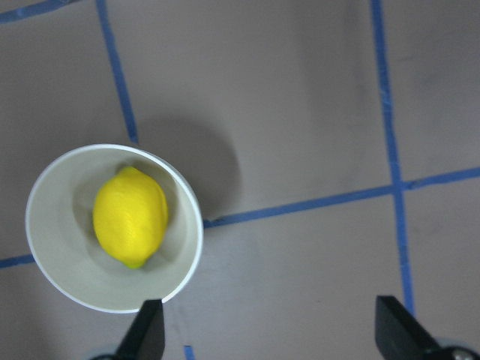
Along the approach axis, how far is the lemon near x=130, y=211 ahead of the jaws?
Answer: 14.9cm
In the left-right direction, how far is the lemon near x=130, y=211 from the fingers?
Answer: 11.0cm left
